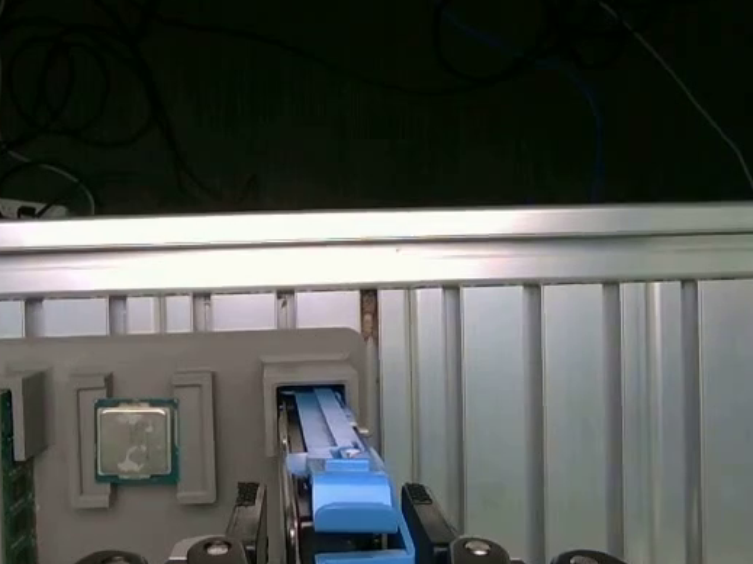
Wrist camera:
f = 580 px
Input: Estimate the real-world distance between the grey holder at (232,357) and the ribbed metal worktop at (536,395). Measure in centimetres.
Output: about 14.8 cm
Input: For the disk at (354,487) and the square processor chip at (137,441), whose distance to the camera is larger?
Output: the square processor chip
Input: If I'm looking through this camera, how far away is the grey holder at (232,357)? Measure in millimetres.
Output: about 265 mm
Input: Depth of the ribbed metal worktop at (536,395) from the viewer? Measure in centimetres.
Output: about 27.8 cm
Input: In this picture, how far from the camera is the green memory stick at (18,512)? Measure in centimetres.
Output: about 24.4 cm
